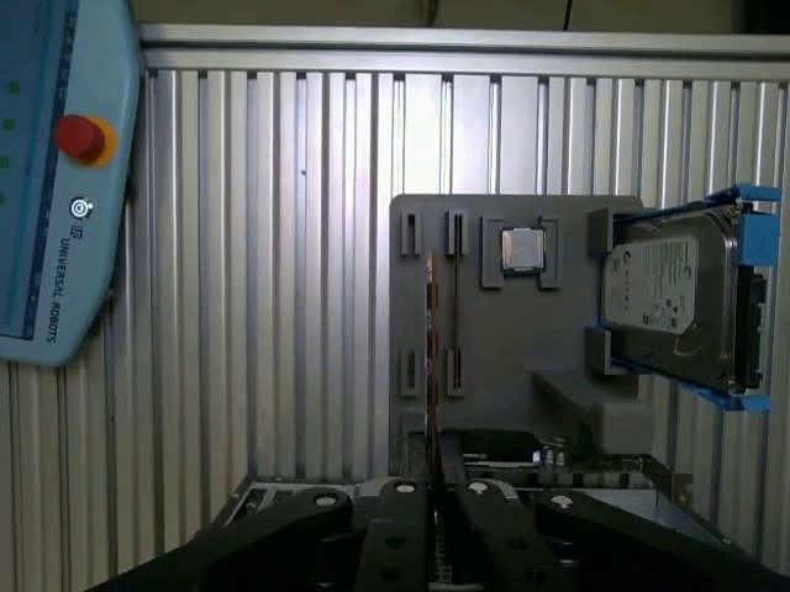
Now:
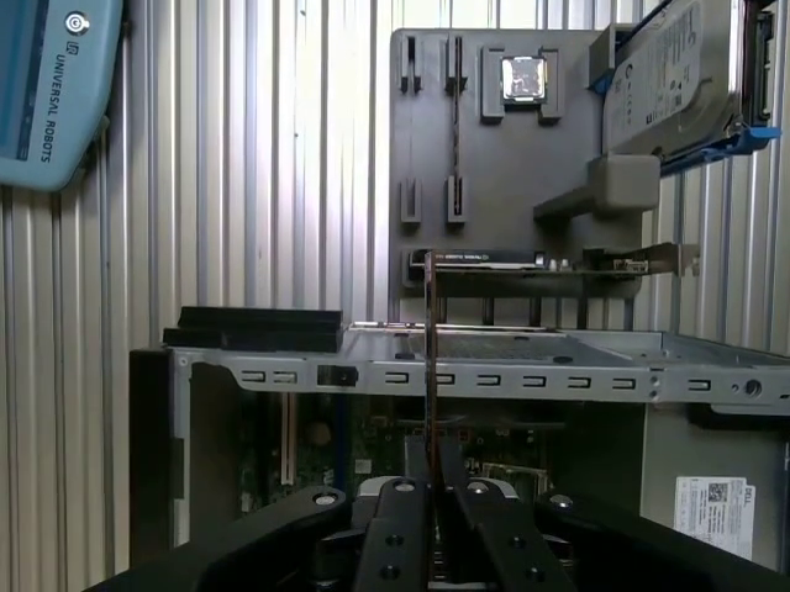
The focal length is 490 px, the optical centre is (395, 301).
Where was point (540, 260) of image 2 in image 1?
[536, 457]
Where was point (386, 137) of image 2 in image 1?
[387, 301]
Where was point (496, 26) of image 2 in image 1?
[497, 191]
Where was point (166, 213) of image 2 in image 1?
[169, 375]
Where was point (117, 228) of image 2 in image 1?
[122, 388]
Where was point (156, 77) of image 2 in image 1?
[158, 241]
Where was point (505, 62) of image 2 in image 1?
[504, 233]
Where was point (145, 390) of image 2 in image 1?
out of view
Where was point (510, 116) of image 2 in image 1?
[509, 282]
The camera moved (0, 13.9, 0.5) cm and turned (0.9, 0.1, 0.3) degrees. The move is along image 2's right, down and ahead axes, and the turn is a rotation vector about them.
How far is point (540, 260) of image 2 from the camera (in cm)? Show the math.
Same point in image 1: (536, 457)
Lens distortion: small
With the camera's turn undone = (536, 457) rotated by (-0.9, -0.1, -0.3) degrees = (537, 465)
Parallax in y = 465 − 260 = 205 px
Pixels from centre = 465 − 301 = 164 px
Depth = (focal length × move down − pixels from centre × move ahead) ÷ parallax = (490 × 13.9 − 164 × 0.5) ÷ 205 = (6811 − 82) ÷ 205 = 6729 ÷ 205 = 32.8 cm
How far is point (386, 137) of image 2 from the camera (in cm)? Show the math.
Same point in image 1: (387, 301)
Lens distortion: small
With the camera's turn undone = (387, 301) rotated by (-0.9, -0.1, -0.3) degrees = (386, 309)
Parallax in y = 309 − 137 = 172 px
Pixels from centre = 309 − 301 = 8 px
Depth = (focal length × move down − pixels from centre × move ahead) ÷ parallax = (490 × 13.9 − 8 × 0.5) ÷ 172 = (6811 − 4) ÷ 172 = 6807 ÷ 172 = 39.6 cm
